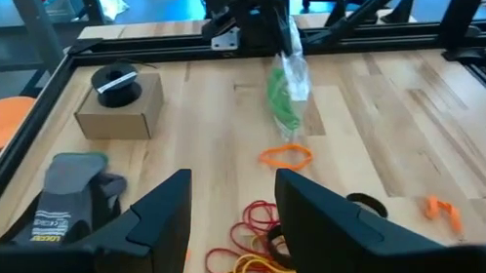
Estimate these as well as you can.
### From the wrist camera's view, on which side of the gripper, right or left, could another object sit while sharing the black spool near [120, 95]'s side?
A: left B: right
A

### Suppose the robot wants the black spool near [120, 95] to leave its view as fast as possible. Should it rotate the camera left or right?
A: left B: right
B

